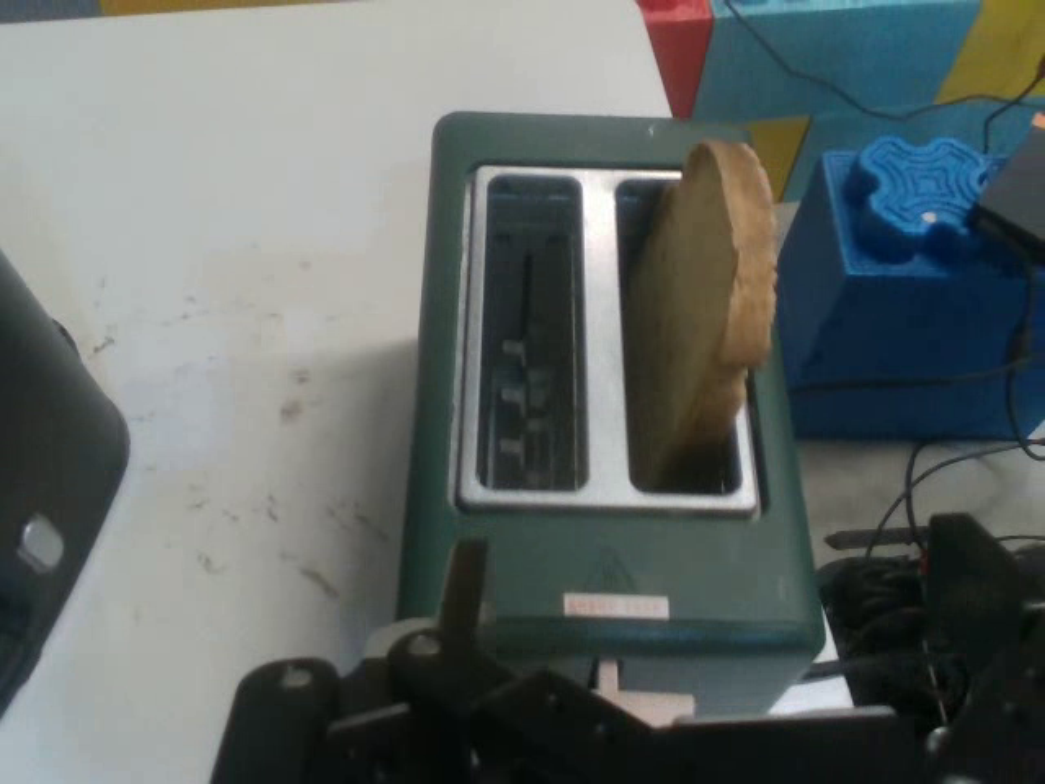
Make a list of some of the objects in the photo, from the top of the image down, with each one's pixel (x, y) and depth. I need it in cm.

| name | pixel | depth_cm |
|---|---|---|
| blue plastic block | [884, 53] | 108.9 |
| blue plastic block | [964, 123] | 118.6 |
| blue plastic block | [882, 271] | 86.3 |
| bread slice | [699, 299] | 31.7 |
| green toaster | [704, 588] | 28.7 |

